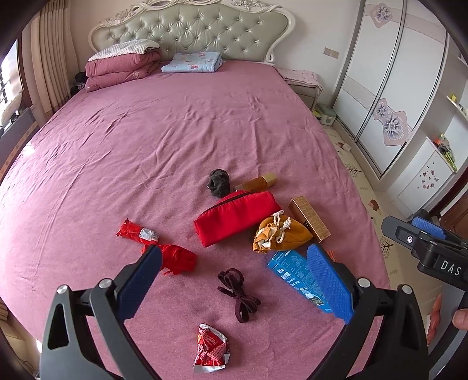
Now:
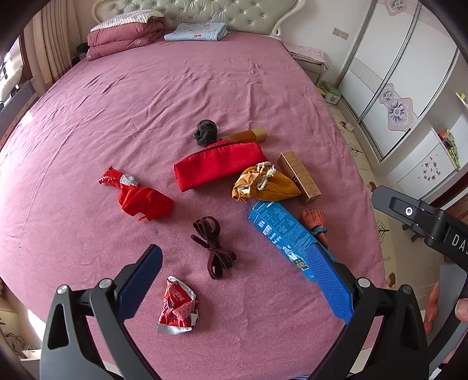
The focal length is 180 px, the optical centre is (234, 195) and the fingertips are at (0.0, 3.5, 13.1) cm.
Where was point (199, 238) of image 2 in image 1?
[225, 289]
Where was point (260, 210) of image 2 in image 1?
[279, 259]
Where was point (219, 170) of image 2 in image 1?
[237, 223]
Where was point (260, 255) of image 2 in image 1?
[281, 297]
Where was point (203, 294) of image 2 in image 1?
[233, 336]
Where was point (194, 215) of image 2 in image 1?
[217, 267]
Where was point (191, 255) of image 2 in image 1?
[218, 304]
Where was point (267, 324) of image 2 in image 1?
[291, 354]
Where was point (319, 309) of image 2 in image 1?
[334, 335]
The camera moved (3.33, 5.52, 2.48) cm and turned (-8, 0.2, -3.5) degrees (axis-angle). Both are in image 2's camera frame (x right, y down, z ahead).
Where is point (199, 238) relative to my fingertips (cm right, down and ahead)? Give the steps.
In image 1: (225, 289)
Lens distortion: significant, but it mostly cancels in the depth
Without the rotation = (225, 289) rotated by (8, -0.2, 3.5) degrees = (220, 258)
Parallax in x = 220 − 199 = 21 px
Pixels from centre = 220 − 234 = -14 px
Depth = (focal length × move right − pixels from centre × move ahead) ÷ parallax = (180 × 3.33 − (-14) × 2.48) ÷ 21 = (599.4 − (-34.72)) ÷ 21 = 634.12 ÷ 21 = 30.2 cm
Right of the camera ≈ -6.2 cm
Down from the camera ≈ 7.5 cm
Offset = (right, down, depth) − fingertips = (-6.2, 7.5, 30.2) − (0.0, 3.5, 13.1) = (-6.2, 4.0, 17.1) cm
Would closing now pinch that exact spot? no
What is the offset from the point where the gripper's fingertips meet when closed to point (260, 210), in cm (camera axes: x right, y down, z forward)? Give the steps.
In image 1: (279, 259)
Lens distortion: too large to triangulate
Estimated depth ≈ 30.5 cm
Right of the camera = (x − centre x) × depth ÷ focal length = (260 − 234) × 30.5 ÷ 180 = 4.4 cm
Down from the camera = (y − centre y) × depth ÷ focal length = (210 − 195) × 30.5 ÷ 180 = 2.5 cm
Offset = (right, down, depth) − fingertips = (4.4, 2.5, 30.5) − (0.0, 3.5, 13.1) = (4.4, -1.0, 17.4) cm
Would closing now pinch that exact spot? no
